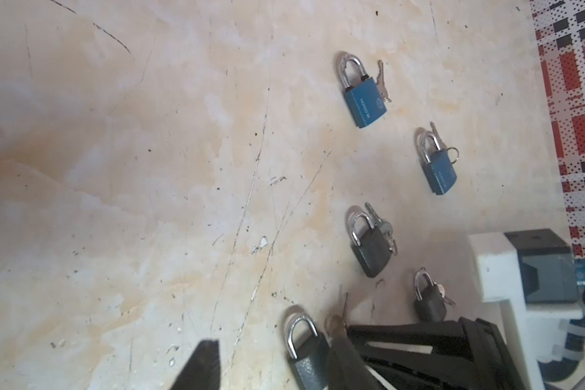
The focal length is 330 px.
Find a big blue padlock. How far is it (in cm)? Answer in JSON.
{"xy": [362, 96], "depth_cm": 30.0}
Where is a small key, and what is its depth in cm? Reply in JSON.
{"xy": [382, 223], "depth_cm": 30.8}
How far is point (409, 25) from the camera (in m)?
0.38
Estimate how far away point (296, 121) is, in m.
0.27
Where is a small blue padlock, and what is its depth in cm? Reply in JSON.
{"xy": [438, 166], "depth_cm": 35.1}
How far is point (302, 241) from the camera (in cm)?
25.7
